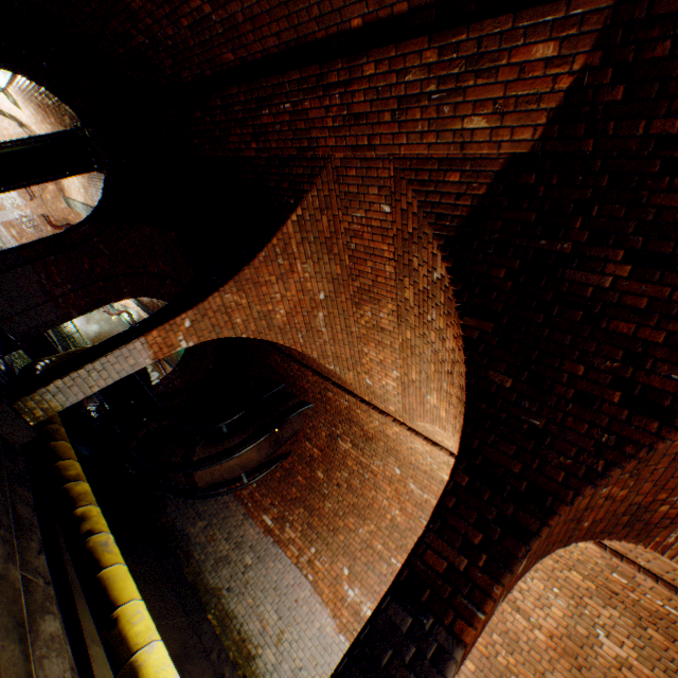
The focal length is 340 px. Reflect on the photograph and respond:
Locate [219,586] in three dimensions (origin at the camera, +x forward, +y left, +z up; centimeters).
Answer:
(669, 235, -488)

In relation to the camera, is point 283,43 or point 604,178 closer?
point 604,178

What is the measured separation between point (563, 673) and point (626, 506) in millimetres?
4169

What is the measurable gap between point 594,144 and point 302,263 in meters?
3.64

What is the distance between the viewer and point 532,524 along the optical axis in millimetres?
2129

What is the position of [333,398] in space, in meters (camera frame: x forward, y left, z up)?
(7.19, 0.12, -1.27)

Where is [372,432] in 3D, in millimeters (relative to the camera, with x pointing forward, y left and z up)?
(6691, -659, -1851)

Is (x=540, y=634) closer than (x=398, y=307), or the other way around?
(x=398, y=307)

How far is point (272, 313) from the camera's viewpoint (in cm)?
570

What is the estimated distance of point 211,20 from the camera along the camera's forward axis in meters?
3.96

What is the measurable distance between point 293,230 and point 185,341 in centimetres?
246

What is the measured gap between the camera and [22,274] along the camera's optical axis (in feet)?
24.0

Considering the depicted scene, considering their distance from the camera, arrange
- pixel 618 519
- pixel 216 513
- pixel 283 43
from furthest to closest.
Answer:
pixel 216 513 → pixel 283 43 → pixel 618 519

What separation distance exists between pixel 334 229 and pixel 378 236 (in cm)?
74

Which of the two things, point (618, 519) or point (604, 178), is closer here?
point (604, 178)

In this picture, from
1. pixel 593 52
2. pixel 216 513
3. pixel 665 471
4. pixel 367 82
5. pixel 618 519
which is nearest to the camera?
pixel 593 52

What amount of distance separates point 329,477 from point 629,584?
519cm

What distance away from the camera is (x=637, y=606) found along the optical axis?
159 inches

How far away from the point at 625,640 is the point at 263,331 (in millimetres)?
6599

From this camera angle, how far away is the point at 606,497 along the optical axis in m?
2.33

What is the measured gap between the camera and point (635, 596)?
157 inches

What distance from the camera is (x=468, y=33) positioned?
239 centimetres

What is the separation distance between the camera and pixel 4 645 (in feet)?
6.84
